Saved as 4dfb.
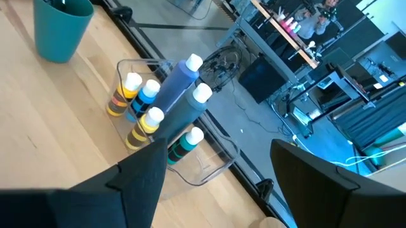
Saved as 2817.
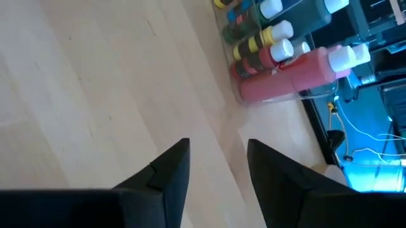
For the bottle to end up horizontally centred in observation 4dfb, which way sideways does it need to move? right
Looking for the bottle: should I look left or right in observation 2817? right
